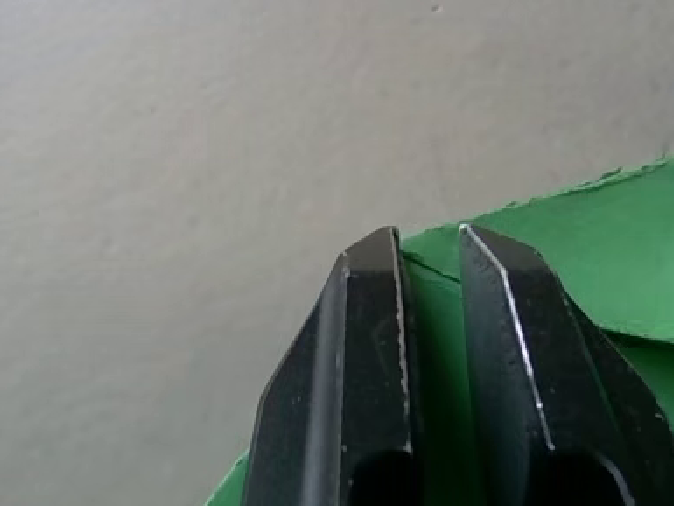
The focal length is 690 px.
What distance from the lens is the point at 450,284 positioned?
94mm

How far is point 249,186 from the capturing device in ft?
0.370

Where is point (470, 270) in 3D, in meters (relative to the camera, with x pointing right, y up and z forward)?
(0.017, -0.002, 0.089)

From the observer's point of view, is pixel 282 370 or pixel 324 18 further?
pixel 324 18

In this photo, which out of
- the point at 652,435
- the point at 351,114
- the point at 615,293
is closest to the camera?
the point at 652,435

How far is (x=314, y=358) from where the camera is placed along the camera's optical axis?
2.75 inches

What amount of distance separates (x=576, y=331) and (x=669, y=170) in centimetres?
5.0

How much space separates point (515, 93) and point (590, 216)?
0.026 m

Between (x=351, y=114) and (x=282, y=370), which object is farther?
(x=351, y=114)

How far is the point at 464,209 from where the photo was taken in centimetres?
10.7

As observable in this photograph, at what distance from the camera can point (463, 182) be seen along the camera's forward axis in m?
0.109

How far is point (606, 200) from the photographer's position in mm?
103

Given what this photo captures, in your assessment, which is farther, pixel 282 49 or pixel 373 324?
pixel 282 49

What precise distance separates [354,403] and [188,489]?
3.9 cm

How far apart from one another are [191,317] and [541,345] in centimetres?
5.6

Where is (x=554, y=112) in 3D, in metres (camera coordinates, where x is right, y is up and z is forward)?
(0.036, 0.023, 0.112)

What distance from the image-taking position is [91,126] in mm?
122

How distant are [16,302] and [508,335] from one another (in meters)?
0.078

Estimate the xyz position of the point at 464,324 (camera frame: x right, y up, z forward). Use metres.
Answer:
(0.016, -0.009, 0.087)

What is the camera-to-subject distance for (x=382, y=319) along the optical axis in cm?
7.2

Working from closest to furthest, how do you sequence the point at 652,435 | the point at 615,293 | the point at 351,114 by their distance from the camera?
the point at 652,435
the point at 615,293
the point at 351,114

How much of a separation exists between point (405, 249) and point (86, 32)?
0.258ft

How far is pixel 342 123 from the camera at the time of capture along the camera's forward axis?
116 millimetres
